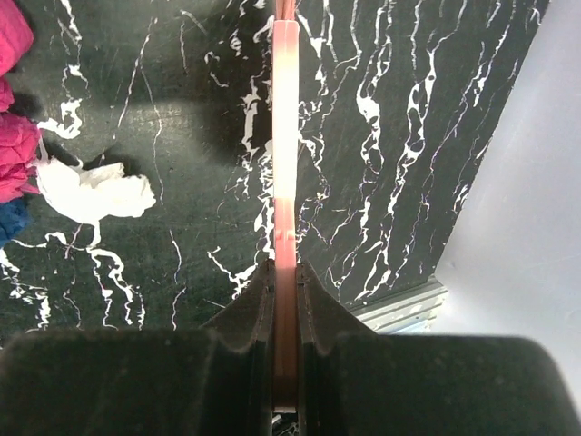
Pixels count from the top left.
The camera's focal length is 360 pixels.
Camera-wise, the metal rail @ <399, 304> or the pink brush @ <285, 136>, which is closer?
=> the pink brush
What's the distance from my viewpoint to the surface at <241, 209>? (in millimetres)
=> 279 millimeters
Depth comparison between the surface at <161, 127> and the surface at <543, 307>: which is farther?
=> the surface at <543, 307>
